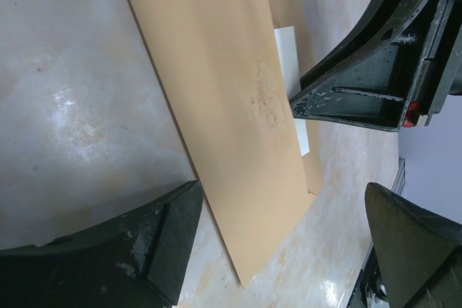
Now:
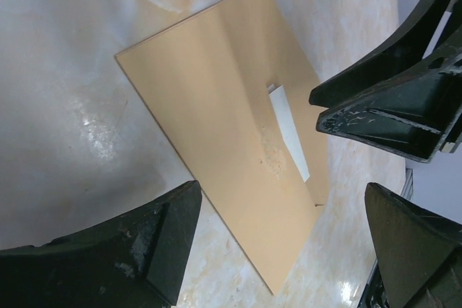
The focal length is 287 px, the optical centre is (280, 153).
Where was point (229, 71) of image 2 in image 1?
out of view
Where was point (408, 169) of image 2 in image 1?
[401, 159]
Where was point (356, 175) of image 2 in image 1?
[354, 149]
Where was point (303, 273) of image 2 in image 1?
[300, 244]
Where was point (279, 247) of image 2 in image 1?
[276, 208]
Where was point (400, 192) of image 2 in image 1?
[393, 180]
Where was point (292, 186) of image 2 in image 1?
[290, 142]
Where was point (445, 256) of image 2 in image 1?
on the gripper
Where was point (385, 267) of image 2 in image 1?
on the gripper
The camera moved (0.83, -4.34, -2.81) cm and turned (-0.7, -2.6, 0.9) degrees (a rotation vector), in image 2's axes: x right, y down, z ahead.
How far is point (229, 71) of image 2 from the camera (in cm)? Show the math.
Same point in image 1: out of view, so can't triangulate
Depth ≈ 19.0 cm
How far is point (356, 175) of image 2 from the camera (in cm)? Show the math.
Same point in image 1: (354, 149)
Lens distortion: small
Without the rotation = (354, 149) rotated by (0.7, 2.6, -0.9) degrees = (368, 144)
Shift in y = 144 − 175 = -31 px
Pixels from centre = 144 − 153 = -9 px
Depth = (focal length × move down − pixels from centre × move ahead) / shift = (287 × (-4.34) − (-9) × (-2.81)) / (-31) = (-1245.58 − 25.29) / (-31) = -1270.87 / (-31) = 41.0 cm
